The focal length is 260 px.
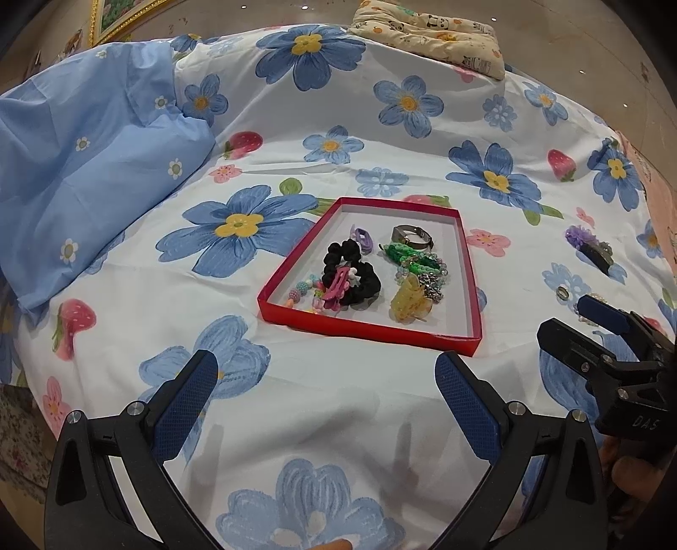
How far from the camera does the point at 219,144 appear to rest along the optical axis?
62.2 cm

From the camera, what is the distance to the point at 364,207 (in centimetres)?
45.0

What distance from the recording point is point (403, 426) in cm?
13.0

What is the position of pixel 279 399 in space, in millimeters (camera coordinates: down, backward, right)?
(73, -145, -28)

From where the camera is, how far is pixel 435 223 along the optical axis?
413 mm

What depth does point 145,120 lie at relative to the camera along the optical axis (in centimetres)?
50.5

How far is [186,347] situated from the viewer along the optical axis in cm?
21.1

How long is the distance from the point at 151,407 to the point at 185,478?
0.350 feet

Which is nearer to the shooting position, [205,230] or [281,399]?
[281,399]

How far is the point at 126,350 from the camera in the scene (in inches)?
7.96

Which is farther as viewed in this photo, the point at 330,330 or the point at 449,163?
the point at 449,163

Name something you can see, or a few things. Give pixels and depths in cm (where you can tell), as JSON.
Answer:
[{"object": "pink clip", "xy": [336, 288], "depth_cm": 25.7}, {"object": "green bracelet", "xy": [405, 253]}, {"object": "red tray", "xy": [368, 328], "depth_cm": 21.3}, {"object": "black scrunchie", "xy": [355, 279], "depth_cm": 28.1}, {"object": "blue pillow", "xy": [85, 169]}]

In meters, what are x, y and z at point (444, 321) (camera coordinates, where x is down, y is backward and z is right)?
(0.043, -0.242, 0.119)

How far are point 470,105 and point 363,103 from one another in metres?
0.29

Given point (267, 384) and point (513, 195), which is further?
point (513, 195)

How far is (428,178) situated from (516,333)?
1.313 feet

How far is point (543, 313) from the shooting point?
0.750 ft

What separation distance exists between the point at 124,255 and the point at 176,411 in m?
0.41
